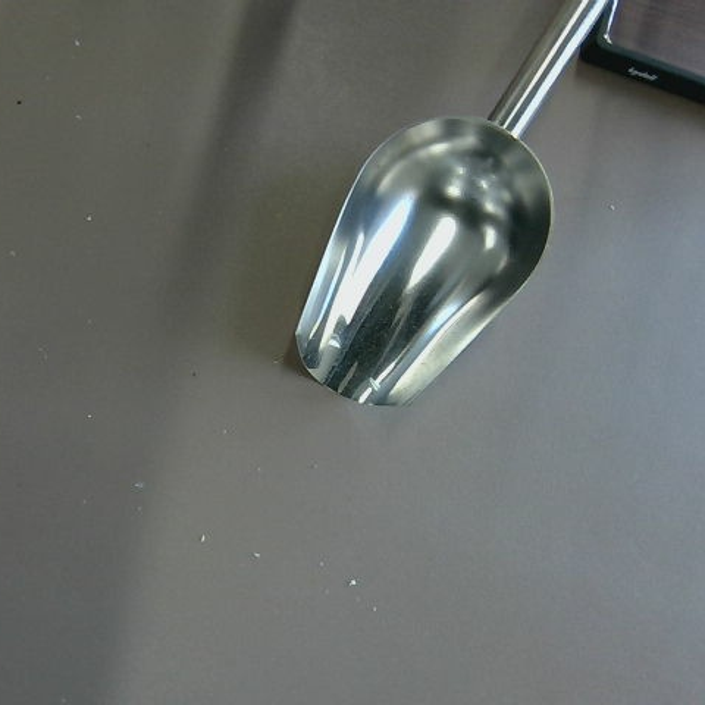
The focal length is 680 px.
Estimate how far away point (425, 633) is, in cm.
35.4
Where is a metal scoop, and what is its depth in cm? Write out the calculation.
Location: (441, 231)
Endpoints: (376, 148), (547, 234)
Apparent size = √((547 - 376)² + (234 - 148)²) = 191 px
True size ≈ 9.2 cm
Distance from the camera = focal length · true size / apparent size = 680 · 9.2 / 191 = 32.8 cm
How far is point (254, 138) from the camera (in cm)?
35.9
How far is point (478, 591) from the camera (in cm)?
35.7
